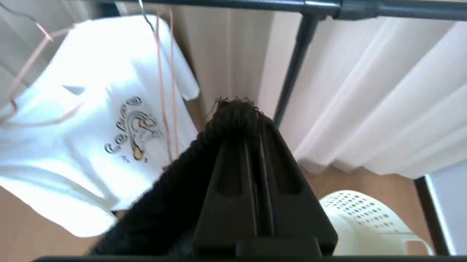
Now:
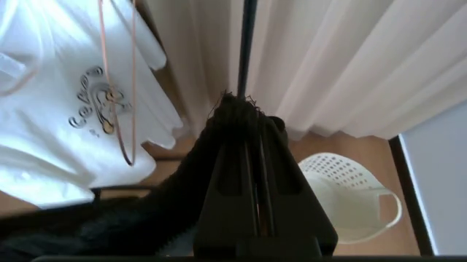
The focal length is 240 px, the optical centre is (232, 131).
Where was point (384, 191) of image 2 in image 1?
[412, 236]
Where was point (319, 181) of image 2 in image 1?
[339, 218]
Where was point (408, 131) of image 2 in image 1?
[437, 172]
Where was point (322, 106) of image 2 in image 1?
[346, 142]
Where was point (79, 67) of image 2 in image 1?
[121, 97]
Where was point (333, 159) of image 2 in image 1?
[356, 197]
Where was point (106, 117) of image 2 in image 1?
[138, 144]
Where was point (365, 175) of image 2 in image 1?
[391, 217]
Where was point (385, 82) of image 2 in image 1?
[414, 123]
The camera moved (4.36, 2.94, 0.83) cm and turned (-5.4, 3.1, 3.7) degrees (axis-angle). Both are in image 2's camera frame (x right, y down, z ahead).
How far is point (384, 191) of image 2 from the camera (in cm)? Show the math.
Match in image 1: (412, 236)
Lens distortion: small
Corrected for the turn = (412, 236) rotated by (5.4, -3.1, -3.7) degrees = (392, 196)
Parallax in x = 392 - 384 = 8 px, too small to triangulate
Depth by eye ~ 99.7 cm
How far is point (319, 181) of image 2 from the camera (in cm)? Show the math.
Match in image 1: (339, 218)
Lens distortion: small
Corrected for the turn = (339, 218) rotated by (5.4, -3.1, -3.7) degrees = (326, 185)
Parallax in x = 326 - 319 = 7 px, too small to triangulate
Depth by eye ~ 134.5 cm
